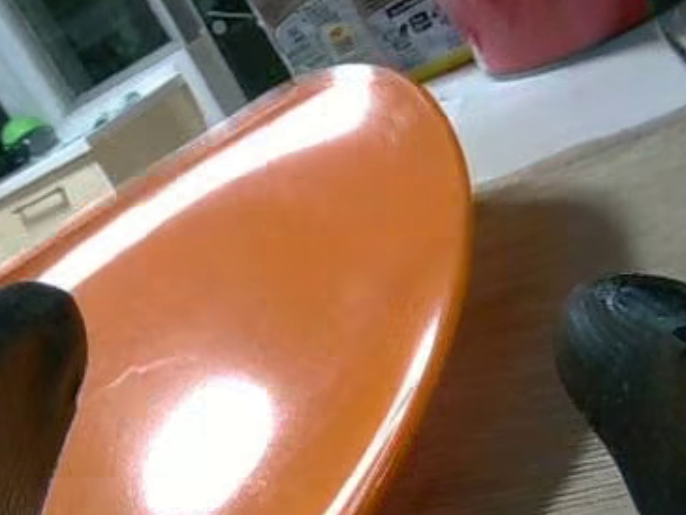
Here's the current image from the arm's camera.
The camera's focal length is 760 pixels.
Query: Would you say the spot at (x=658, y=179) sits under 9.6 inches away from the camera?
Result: Yes.
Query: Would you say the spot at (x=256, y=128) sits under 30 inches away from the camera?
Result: Yes.
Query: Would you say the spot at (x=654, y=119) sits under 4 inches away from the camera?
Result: No.
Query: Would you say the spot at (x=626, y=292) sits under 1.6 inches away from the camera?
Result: No.
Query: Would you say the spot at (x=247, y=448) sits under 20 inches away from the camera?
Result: Yes.
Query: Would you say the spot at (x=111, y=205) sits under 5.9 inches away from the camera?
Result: No.
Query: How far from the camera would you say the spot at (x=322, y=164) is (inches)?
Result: 9.4 inches.
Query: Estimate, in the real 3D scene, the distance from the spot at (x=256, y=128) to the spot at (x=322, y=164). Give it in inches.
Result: 2.1 inches.
